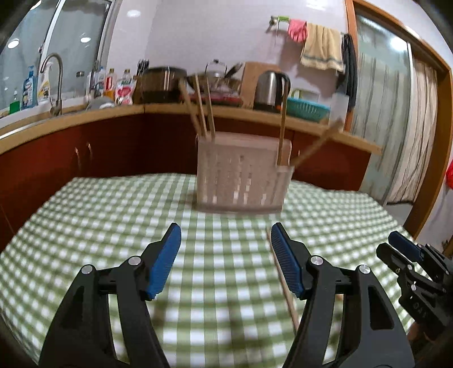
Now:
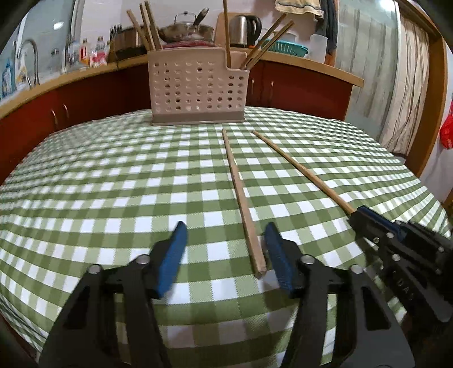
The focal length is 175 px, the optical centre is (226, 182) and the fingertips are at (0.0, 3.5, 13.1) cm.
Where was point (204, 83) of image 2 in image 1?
[252, 179]
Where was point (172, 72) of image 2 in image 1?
[223, 164]
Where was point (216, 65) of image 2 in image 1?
[266, 163]
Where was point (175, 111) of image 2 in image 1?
[221, 203]
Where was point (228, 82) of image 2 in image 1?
[274, 180]
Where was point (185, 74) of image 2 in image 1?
[236, 168]
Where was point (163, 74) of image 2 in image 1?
[214, 165]
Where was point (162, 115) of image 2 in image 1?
[208, 204]
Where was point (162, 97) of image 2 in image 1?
[210, 187]
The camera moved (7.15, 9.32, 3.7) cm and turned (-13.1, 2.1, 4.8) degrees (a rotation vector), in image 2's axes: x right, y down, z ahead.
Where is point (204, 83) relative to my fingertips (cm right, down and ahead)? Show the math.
In image 1: (252, 179)
Lens distortion: too large to triangulate
Depth: about 26.5 cm
Right of the camera: about -3.9 cm
Down from the camera: about -17.2 cm
Offset = (right, down, depth) - fingertips = (-3.9, -17.2, 26.5) - (0.0, 3.5, 13.1) = (-3.9, -20.7, 13.4) cm
Is that point where the fingertips would close? no
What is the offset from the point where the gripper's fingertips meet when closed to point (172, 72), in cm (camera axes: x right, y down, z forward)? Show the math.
In image 1: (223, 164)
Lens distortion: too large to triangulate
Depth: about 24.2 cm
Right of the camera: about -9.1 cm
Down from the camera: about -18.8 cm
Offset = (right, down, depth) - fingertips = (-9.1, -18.8, 24.2) - (0.0, 3.5, 13.1) = (-9.1, -22.3, 11.1) cm
Is that point where the fingertips would close? no
